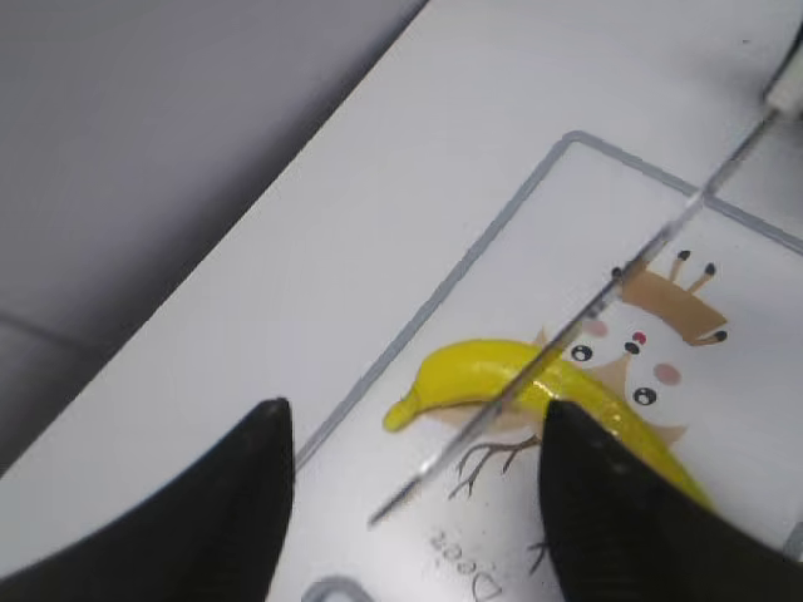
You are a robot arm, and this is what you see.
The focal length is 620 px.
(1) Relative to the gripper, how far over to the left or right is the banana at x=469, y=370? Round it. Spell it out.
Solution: right three centimetres
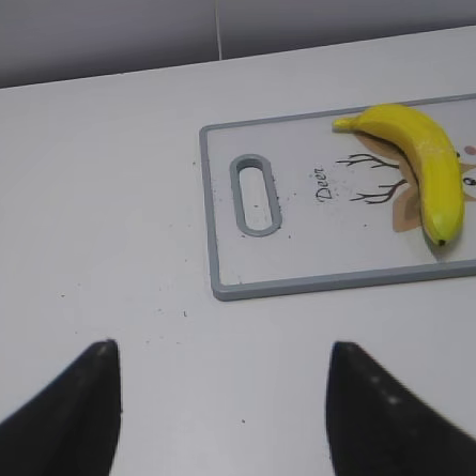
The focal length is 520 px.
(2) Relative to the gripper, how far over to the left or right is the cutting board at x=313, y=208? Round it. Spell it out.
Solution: right nine centimetres
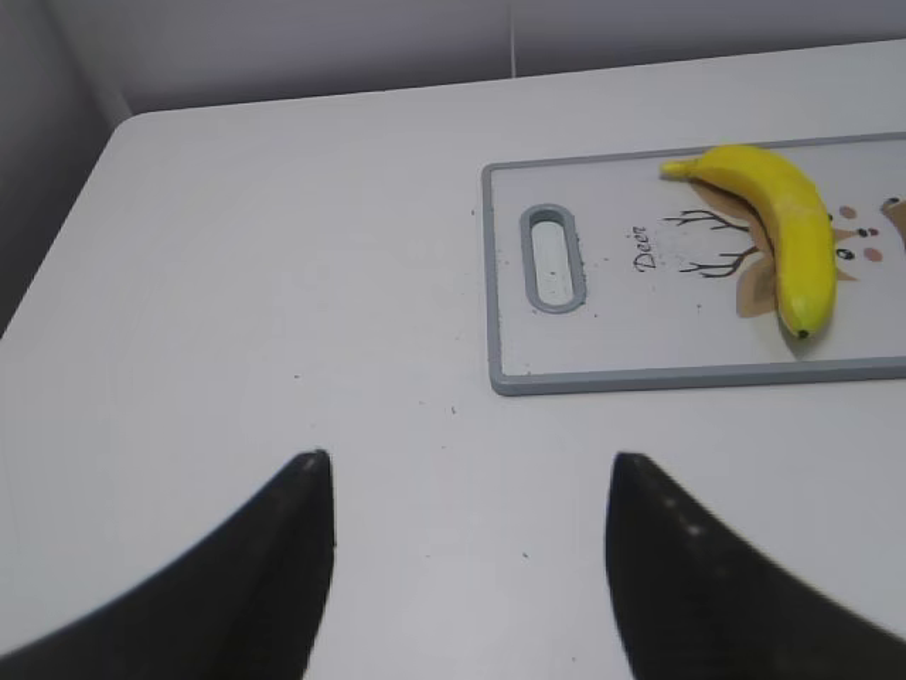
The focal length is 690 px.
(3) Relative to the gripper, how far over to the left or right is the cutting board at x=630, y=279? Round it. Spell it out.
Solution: right eleven centimetres
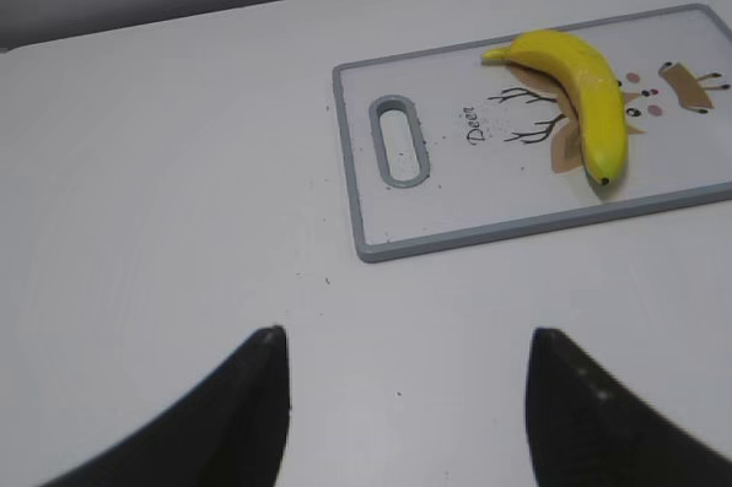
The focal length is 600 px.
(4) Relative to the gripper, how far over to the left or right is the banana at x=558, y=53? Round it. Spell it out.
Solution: right thirteen centimetres
